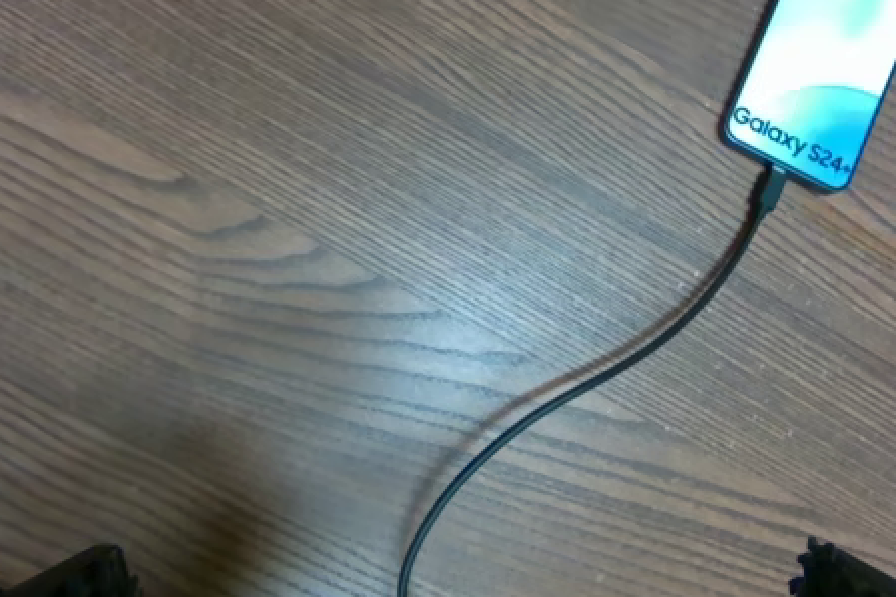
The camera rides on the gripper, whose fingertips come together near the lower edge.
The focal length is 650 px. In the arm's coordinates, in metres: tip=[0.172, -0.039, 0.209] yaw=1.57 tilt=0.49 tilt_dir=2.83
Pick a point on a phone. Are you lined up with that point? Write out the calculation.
Phone: at (836, 35)
Going straight down, the gripper lands at: (371, 428)
Gap right in the picture ≈ 0.236 m
Gap up in the picture ≈ 0.205 m
Picture right, in the arm's axes = (cos(yaw), sin(yaw)) = (cos(1.57), sin(1.57)) = (0.001, 1.000)
Picture up, in the arm's axes = (-sin(yaw), cos(yaw)) = (-1.000, 0.001)
Move = gap right × picture right + gap up × picture up = 0.236 × (0.001, 1.000) + 0.205 × (-1.000, 0.001) = (-0.205, 0.236) m
Goal = tip + move = (0.172, -0.039) + (-0.205, 0.236) = (-0.033, 0.197) m
Length of the move = √((-0.205)² + 0.236²) = 0.313 m
Lined up (within 0.02 m)? 0.313 ≥ 0.02, so no
